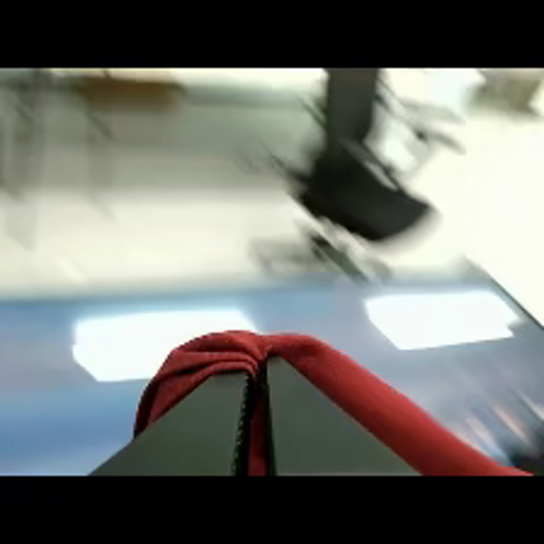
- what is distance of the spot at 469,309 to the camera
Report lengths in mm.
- Estimated at 1271 millimetres.
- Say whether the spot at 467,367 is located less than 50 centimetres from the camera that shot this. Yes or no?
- No.
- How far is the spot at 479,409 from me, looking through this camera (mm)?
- About 1047 millimetres.
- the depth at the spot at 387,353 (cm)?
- That's 110.6 centimetres.
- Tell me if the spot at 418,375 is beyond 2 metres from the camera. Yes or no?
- No.
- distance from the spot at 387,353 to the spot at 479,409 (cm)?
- Around 18.8 centimetres, point to point.
